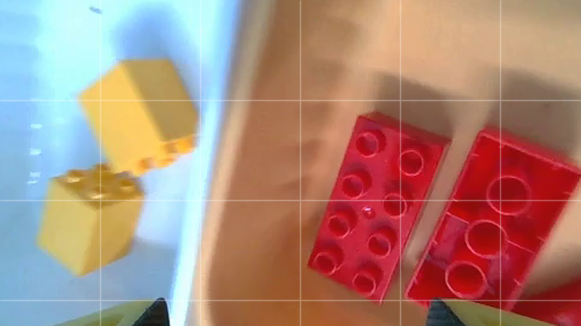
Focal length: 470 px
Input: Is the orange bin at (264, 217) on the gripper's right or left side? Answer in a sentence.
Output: Relative to the gripper, the orange bin at (264, 217) is on the left.
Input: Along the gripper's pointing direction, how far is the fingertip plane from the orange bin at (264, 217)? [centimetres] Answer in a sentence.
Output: The orange bin at (264, 217) lies ahead of the gripper tips, along the gripper axis, by 7.3 cm.
